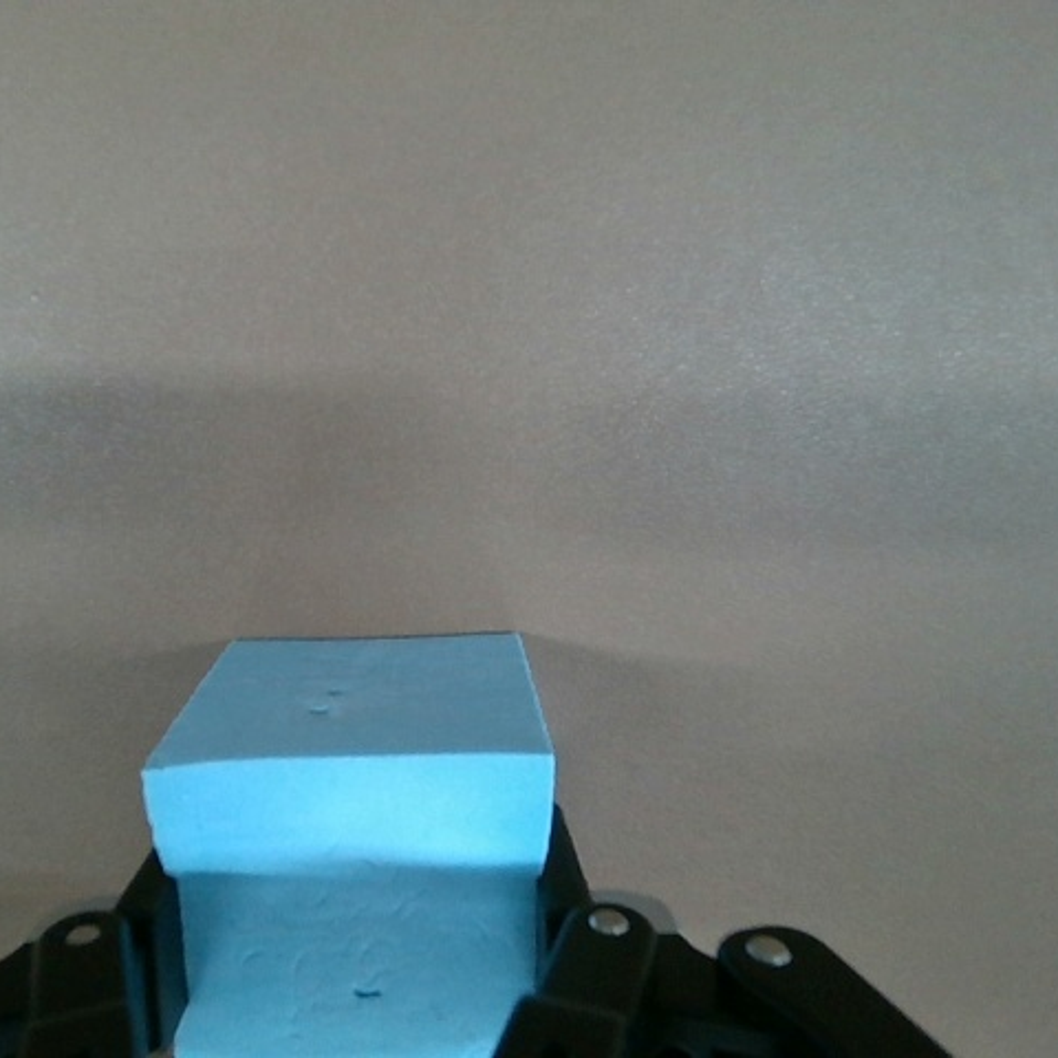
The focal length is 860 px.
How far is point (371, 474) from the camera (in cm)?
17.4
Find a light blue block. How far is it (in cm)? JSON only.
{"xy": [347, 792], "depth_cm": 12.3}
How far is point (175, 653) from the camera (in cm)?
18.1
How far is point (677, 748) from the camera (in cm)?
18.3
